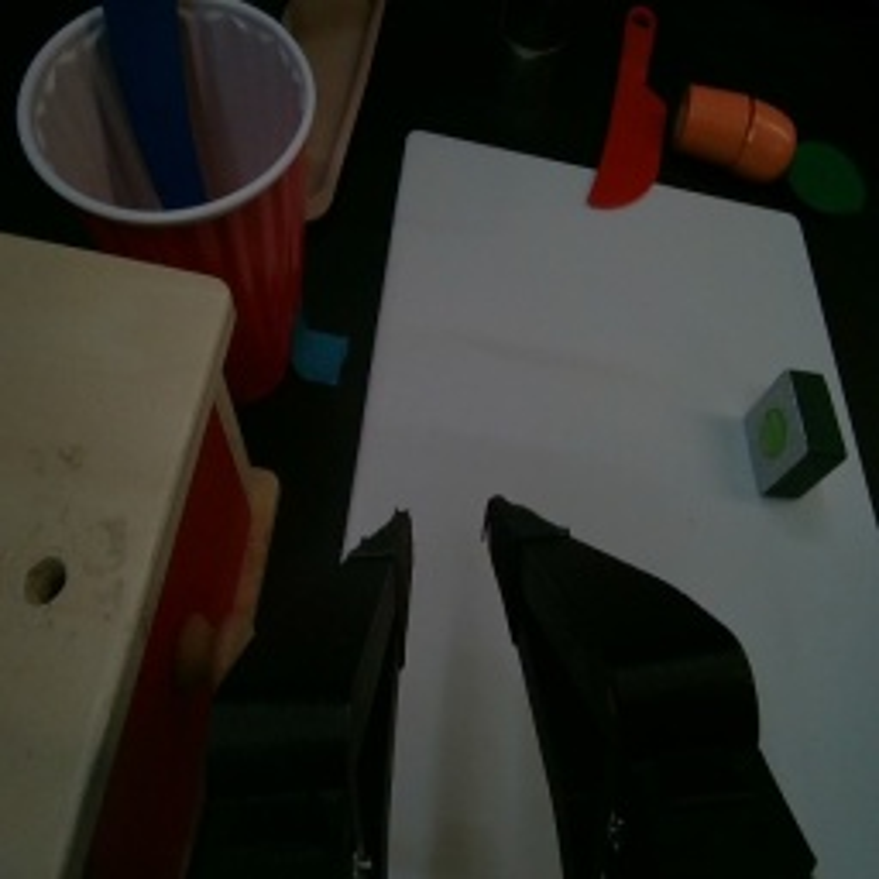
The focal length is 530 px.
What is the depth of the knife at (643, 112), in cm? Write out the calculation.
True span ≈ 3.8 cm
Edge pixels: (611, 106), (665, 117)
Span in the image = √((665 − 611)² + (117 − 106)²) = 55 px
Depth = focal length × true span ÷ span in the image = 530 × 3.8 ÷ 55 = 36.6 cm
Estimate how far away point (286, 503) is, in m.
0.237
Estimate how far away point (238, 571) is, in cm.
21.7
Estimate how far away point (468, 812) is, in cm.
19.9
